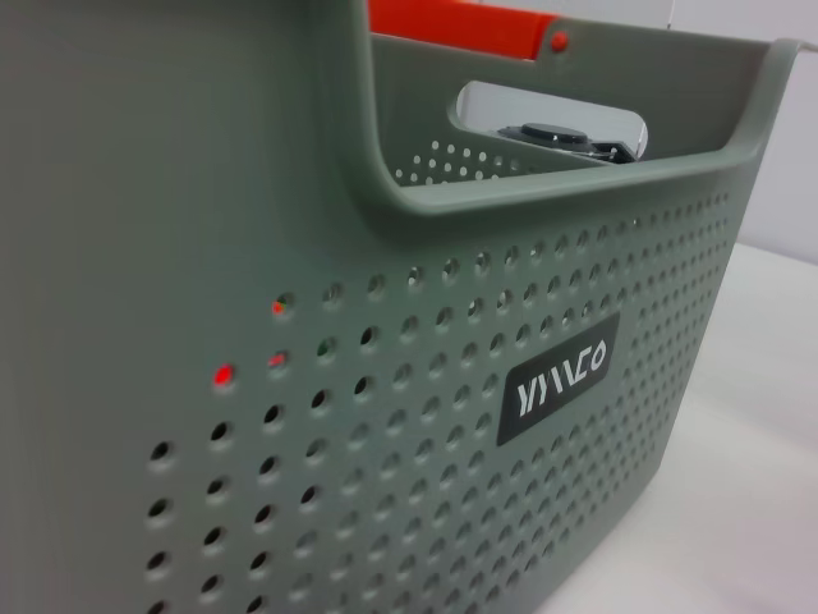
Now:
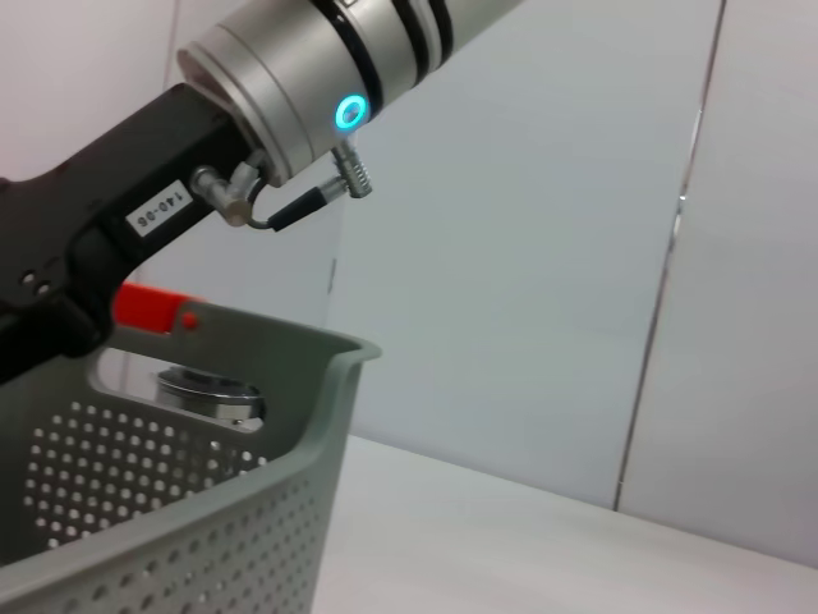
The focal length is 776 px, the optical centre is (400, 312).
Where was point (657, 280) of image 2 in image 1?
out of view
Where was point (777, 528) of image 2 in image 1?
out of view
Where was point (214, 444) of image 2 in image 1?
hidden
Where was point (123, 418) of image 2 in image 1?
[483, 157]
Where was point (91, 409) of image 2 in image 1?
[450, 149]
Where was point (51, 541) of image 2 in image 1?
[413, 278]
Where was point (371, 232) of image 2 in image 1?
out of view
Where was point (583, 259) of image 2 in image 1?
out of view
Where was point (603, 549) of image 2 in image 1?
out of view
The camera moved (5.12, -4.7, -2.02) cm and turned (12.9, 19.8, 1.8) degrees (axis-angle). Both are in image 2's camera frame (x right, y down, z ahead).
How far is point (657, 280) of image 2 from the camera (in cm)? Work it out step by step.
Match in image 1: out of view, so can't triangulate
Depth by eye ≈ 85.6 cm
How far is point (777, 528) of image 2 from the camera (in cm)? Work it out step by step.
Match in image 1: out of view, so can't triangulate
Depth by eye ≈ 81.2 cm
